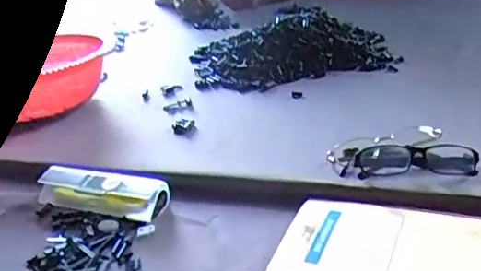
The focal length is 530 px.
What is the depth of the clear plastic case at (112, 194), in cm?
60.1
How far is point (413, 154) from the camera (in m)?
0.574
